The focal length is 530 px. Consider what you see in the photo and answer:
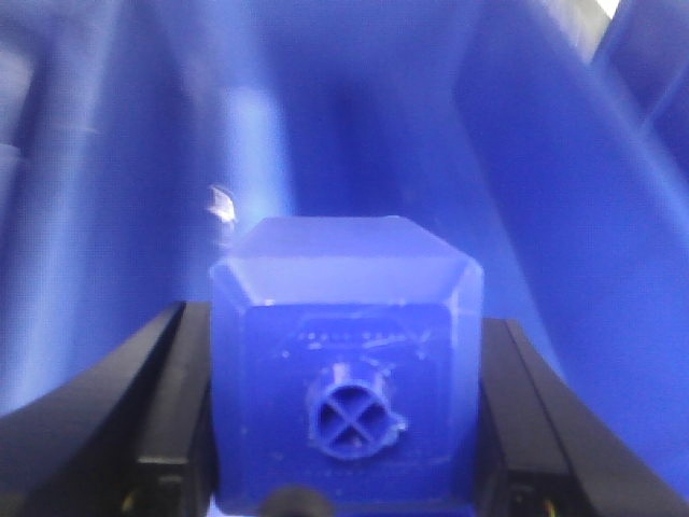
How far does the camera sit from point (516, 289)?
43.7 cm

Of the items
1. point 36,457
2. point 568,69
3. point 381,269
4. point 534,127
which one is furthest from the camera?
point 534,127

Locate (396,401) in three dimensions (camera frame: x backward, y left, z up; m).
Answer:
(-0.081, -0.009, -0.025)

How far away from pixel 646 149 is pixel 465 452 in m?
0.289

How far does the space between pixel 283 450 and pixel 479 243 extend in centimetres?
40.1

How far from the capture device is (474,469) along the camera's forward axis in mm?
86

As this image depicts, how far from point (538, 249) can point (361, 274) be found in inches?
14.68

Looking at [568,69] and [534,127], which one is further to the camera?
[534,127]

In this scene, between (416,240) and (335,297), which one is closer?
(335,297)

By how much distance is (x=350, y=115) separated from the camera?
0.534 metres

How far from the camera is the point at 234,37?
0.495 m

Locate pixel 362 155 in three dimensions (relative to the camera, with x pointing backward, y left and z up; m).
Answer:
(-0.508, -0.027, 0.076)

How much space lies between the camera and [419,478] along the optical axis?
8.6 cm

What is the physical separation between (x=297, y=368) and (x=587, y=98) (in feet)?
1.122

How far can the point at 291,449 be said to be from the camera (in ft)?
0.276

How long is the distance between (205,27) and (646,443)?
46.4 centimetres

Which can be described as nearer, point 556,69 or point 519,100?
point 556,69

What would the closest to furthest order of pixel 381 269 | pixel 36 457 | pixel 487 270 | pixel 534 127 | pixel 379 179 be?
pixel 36 457, pixel 381 269, pixel 534 127, pixel 487 270, pixel 379 179

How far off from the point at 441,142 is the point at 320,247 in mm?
452

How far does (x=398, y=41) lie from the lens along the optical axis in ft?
1.739

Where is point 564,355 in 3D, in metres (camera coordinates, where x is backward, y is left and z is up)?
(-0.396, -0.170, -0.089)

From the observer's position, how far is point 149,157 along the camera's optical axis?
0.452 meters

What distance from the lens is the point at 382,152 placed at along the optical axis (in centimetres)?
51.2
